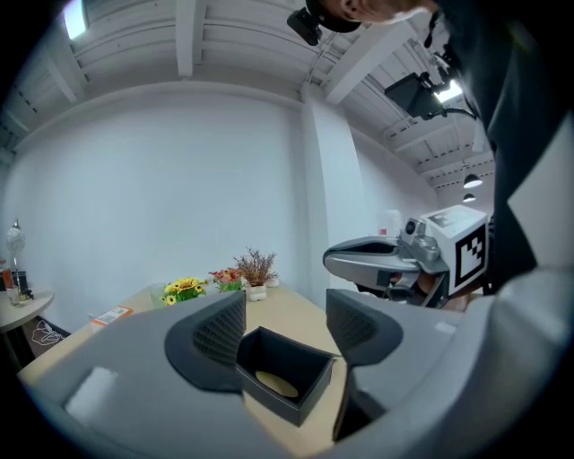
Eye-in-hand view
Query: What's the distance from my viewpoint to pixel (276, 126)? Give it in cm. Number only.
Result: 119
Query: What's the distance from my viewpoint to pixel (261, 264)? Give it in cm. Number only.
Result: 68
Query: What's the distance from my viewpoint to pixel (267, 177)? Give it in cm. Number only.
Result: 111
